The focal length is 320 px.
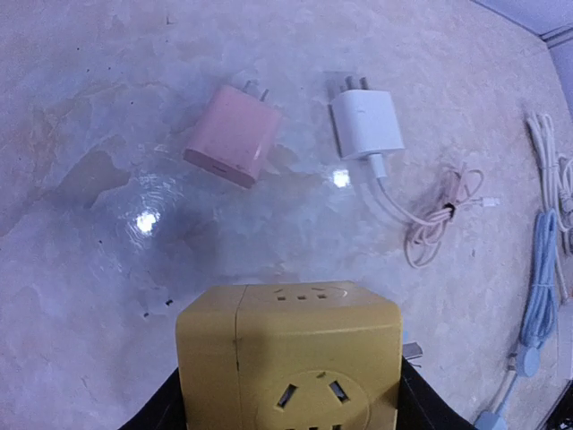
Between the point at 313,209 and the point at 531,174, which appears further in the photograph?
the point at 531,174

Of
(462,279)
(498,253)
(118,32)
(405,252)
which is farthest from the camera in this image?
(498,253)

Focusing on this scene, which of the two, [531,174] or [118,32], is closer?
[118,32]

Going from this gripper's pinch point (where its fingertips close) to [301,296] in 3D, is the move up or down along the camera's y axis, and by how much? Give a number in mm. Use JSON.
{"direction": "up", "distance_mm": 26}

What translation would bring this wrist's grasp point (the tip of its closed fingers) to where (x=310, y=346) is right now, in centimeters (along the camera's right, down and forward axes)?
(0.4, -1.9, -2.2)

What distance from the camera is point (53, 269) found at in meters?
0.14

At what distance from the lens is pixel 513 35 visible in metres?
0.36

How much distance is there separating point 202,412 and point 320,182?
0.16 metres

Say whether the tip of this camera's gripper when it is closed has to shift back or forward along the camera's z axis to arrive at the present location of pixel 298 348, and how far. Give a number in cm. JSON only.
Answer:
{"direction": "back", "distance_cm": 2.2}

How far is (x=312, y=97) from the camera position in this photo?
0.686 ft

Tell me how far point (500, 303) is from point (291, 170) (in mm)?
272

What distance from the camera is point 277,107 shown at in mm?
199

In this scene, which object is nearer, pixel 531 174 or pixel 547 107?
pixel 531 174

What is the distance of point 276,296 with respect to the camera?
0.313 ft

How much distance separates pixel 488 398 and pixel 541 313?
12.0 cm

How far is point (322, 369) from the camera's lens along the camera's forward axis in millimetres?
72

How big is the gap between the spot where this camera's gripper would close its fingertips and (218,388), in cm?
3.1

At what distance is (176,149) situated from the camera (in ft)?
0.57

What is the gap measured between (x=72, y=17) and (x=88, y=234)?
5.80 inches

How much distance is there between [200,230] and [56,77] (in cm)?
13.5

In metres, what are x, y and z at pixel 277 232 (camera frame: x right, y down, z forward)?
(-0.006, 0.010, 0.193)

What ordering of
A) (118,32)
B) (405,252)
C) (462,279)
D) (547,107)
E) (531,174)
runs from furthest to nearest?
(547,107) > (531,174) > (462,279) > (405,252) > (118,32)

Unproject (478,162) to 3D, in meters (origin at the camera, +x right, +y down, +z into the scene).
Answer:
(0.192, -0.053, 0.277)

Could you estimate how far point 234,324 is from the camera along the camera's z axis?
0.239ft

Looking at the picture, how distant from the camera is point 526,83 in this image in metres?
0.36

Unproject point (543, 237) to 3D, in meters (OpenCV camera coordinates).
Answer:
(0.319, 0.028, 0.304)

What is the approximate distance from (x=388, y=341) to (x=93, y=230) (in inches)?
6.17
